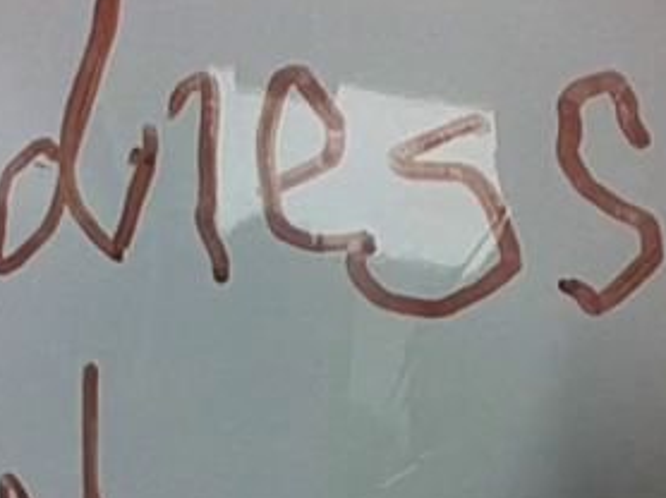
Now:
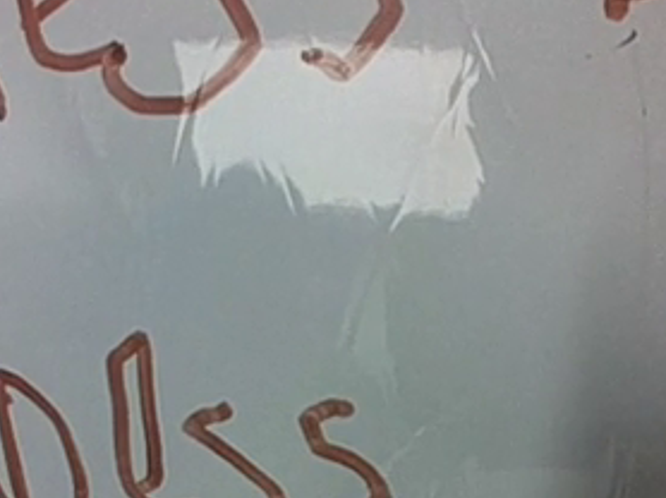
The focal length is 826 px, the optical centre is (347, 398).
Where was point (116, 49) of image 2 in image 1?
[365, 238]
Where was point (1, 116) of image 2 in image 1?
[221, 278]
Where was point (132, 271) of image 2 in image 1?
[348, 456]
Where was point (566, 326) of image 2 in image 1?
out of view
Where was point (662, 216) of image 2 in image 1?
out of view
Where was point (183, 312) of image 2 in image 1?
out of view
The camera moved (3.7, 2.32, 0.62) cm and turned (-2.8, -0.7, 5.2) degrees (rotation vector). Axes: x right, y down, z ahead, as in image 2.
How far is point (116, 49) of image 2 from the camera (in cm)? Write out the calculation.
In image 1: (365, 238)
Lens distortion: too large to triangulate
Estimated depth ≈ 11.5 cm
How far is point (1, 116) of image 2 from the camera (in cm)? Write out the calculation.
In image 1: (221, 278)
Lens distortion: too large to triangulate
Estimated depth ≈ 12.4 cm
